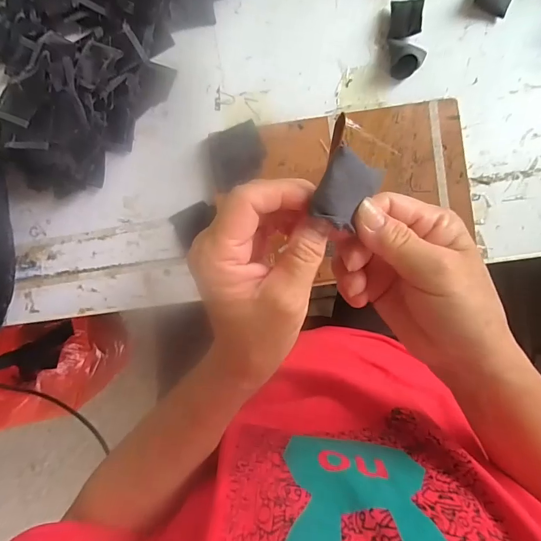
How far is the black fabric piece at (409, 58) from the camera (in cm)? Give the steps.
Endpoints: (401, 40), (401, 81)
Physical span ≈ 4.3 cm
Apparent span = 81 - 40 = 41 px
Focal length ≈ 370 px
Depth = focal length * physical span / apparent span = 370 * 4.3 / 41 = 38.8 cm
